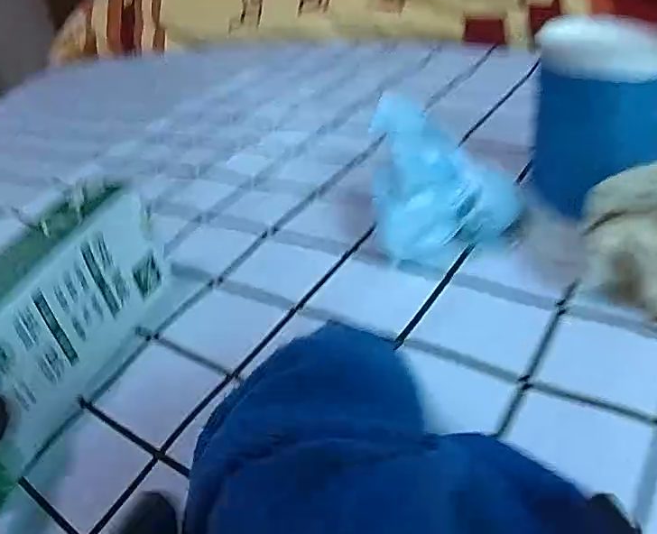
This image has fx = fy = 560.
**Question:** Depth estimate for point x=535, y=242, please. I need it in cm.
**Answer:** 21.6

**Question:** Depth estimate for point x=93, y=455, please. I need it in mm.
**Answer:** 168

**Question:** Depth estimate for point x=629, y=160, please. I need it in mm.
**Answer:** 169

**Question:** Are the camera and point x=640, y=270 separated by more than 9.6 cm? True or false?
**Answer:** true

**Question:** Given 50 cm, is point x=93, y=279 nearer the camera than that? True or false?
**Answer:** true

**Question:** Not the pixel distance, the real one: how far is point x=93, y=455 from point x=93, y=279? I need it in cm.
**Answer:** 6.4

